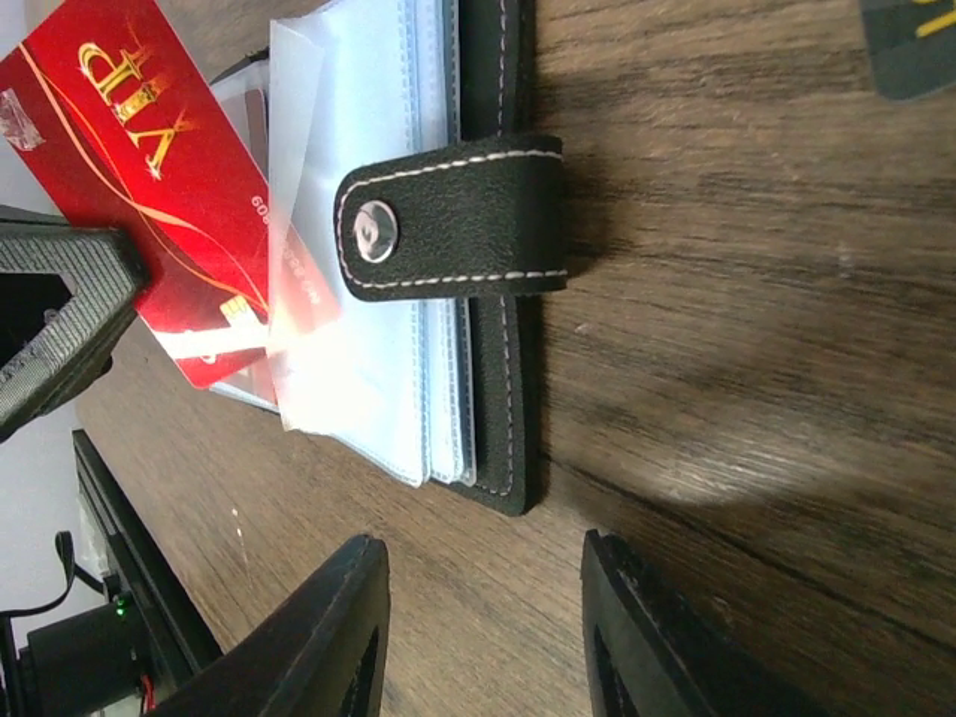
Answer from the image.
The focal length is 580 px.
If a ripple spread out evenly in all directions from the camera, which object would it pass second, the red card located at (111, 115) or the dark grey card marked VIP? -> the red card
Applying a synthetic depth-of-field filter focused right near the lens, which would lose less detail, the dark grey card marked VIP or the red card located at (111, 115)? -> the dark grey card marked VIP
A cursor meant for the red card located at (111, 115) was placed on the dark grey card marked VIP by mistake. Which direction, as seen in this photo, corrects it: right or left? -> left
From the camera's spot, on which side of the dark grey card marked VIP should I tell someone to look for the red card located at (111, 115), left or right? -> left
